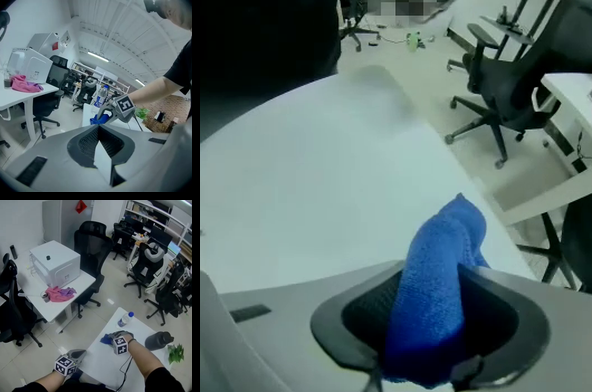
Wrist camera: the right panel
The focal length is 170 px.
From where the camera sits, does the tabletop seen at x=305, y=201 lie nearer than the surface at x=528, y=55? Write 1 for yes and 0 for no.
1
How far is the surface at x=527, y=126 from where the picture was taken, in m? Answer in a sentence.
The surface at x=527, y=126 has a depth from the camera of 0.628 metres.
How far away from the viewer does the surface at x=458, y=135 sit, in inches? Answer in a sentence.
The surface at x=458, y=135 has a depth from the camera of 41.5 inches.
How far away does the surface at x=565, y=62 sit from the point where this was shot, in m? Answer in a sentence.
The surface at x=565, y=62 appears at a camera distance of 0.291 metres.
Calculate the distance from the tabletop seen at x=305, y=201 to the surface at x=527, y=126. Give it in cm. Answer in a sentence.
Going straight from the tabletop seen at x=305, y=201 to the surface at x=527, y=126 covers 93.7 centimetres.
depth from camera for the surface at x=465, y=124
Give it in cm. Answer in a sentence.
The surface at x=465, y=124 appears at a camera distance of 107.4 centimetres.
